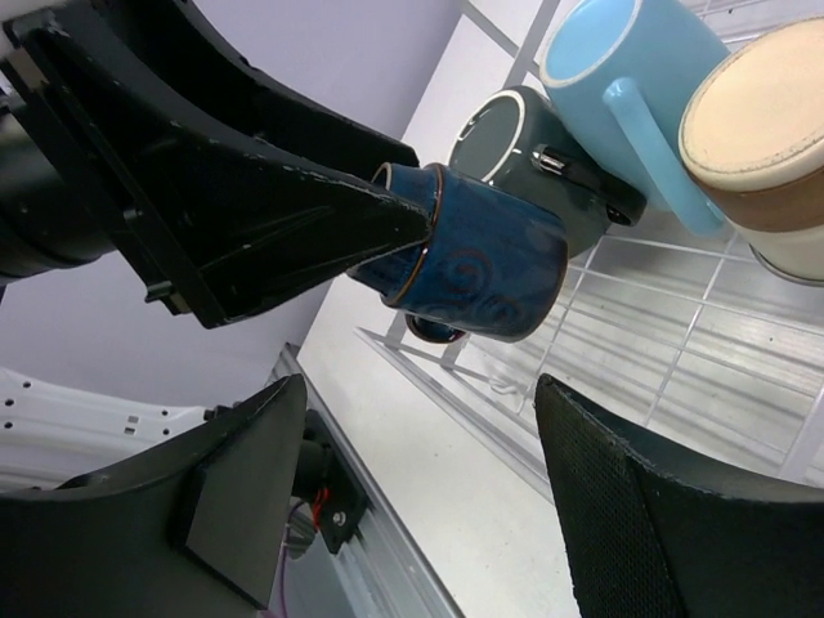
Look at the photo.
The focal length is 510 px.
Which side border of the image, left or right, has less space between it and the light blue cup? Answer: Right
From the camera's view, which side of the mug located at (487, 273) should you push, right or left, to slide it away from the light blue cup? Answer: Right
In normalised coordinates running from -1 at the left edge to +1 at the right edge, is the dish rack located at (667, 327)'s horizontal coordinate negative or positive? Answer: Positive
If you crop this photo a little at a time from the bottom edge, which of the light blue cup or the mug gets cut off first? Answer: The mug
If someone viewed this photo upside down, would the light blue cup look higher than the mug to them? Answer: No
